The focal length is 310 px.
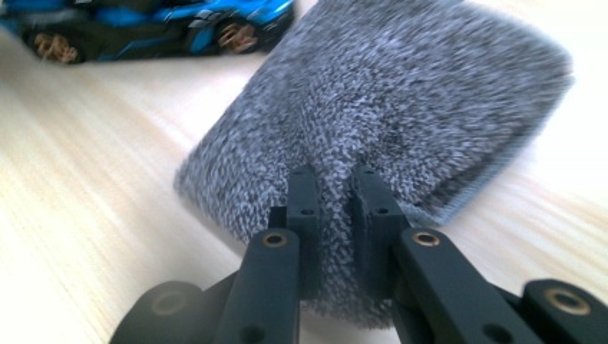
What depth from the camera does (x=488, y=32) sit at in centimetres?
11.2

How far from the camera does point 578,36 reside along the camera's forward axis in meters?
0.181

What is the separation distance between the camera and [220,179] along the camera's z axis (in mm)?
98

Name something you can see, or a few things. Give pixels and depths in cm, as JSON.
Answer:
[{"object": "folded grey cloth", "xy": [400, 101], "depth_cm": 10.3}, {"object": "car", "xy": [157, 25], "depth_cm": 15.1}]

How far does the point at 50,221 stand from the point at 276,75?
0.110 metres

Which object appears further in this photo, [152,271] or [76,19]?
[76,19]

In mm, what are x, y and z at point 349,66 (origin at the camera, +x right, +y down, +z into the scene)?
(17, -38, 114)

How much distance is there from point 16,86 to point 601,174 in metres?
0.287

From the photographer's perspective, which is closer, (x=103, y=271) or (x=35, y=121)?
(x=103, y=271)

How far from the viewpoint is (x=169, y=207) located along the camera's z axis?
0.430 feet

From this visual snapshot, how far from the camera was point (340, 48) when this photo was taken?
120 mm

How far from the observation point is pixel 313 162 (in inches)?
3.74

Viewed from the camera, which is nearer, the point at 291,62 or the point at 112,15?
the point at 291,62

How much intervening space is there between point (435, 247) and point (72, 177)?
149 millimetres

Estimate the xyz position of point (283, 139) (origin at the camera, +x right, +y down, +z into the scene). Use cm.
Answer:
(-0.7, -1.0, 10.0)

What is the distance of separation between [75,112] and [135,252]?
8.2 cm

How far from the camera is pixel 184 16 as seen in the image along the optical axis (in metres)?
0.150

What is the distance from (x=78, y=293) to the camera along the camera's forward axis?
116 mm
